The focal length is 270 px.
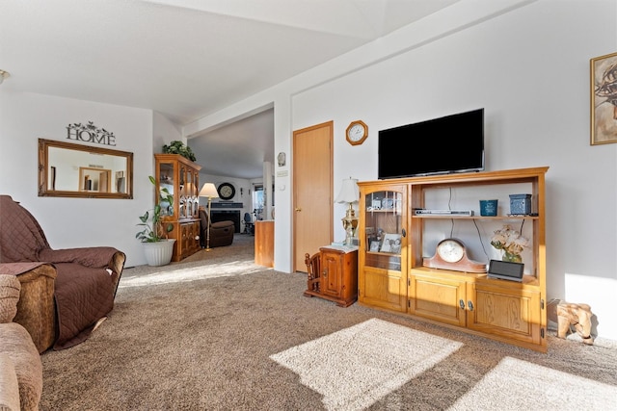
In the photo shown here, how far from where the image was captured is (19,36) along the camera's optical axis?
2.56 m

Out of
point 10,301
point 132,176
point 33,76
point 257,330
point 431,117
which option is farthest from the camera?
point 132,176

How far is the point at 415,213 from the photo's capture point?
2.30 m

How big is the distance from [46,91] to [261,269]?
3.92 metres

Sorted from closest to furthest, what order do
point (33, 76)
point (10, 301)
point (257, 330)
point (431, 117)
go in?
point (10, 301)
point (257, 330)
point (431, 117)
point (33, 76)

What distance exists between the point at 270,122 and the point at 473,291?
442cm

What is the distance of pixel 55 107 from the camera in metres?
3.86

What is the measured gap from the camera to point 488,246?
223cm

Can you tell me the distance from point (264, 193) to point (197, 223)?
110 inches

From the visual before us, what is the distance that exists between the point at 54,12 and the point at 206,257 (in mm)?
3883

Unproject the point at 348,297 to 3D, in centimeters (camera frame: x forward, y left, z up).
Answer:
(255, -38, -88)

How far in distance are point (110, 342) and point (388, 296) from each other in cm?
213

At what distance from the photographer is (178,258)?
4.76m

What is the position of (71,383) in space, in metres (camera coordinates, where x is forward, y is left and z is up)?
(1.39, 1.23, -0.93)

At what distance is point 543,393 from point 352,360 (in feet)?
3.07

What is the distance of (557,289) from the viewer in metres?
1.98

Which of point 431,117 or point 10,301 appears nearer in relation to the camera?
point 10,301

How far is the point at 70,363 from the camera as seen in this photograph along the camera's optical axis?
5.16 feet

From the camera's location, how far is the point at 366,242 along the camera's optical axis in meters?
2.53

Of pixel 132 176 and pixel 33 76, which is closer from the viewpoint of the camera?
pixel 33 76

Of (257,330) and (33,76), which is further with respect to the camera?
(33,76)

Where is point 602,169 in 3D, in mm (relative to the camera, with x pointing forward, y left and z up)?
(1842, -2029, 247)

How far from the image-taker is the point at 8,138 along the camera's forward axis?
139 inches
